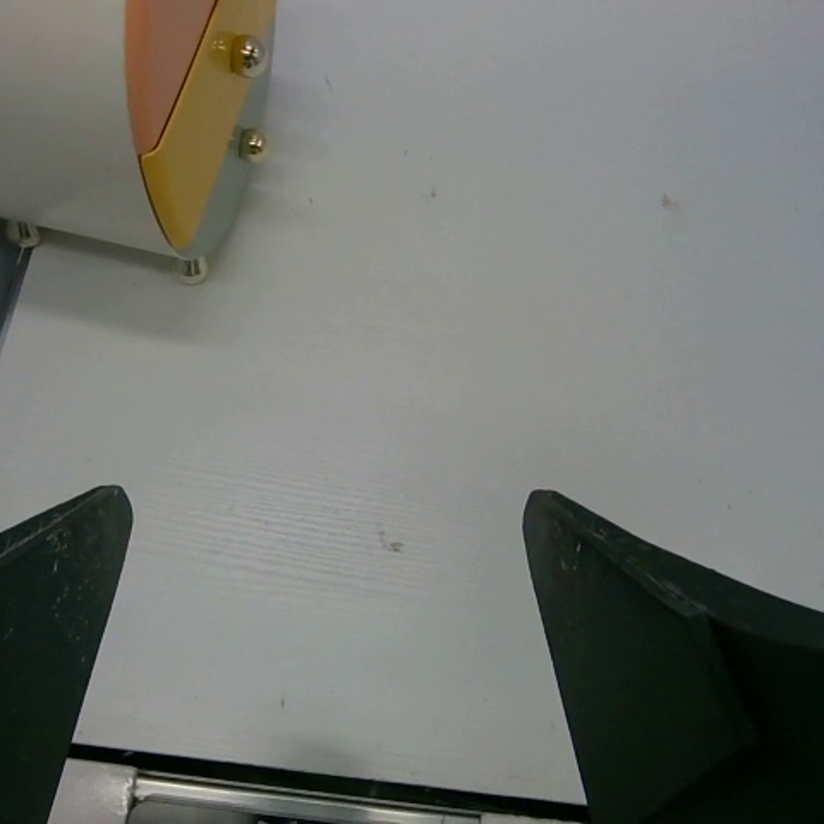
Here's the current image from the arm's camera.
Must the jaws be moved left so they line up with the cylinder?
Yes
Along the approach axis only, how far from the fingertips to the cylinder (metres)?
0.209 m
